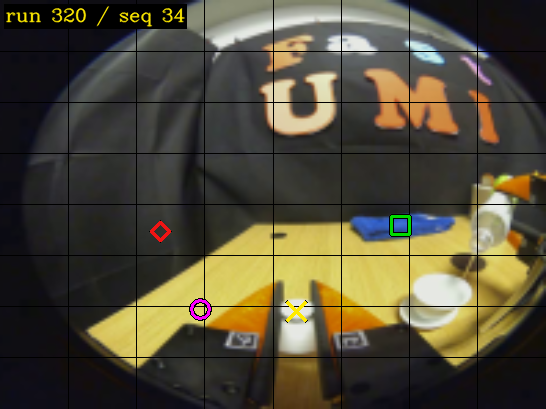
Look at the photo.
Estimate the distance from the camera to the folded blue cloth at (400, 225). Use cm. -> about 49.1 centimeters
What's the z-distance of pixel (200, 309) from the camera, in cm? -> about 22.7 centimeters
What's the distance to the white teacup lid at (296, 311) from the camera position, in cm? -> about 9.9 centimeters
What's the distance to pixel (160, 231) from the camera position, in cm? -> about 49.9 centimeters
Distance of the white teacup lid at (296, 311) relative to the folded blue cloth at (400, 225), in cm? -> about 56.5 centimeters
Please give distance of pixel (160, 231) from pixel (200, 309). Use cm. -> about 37.6 centimeters
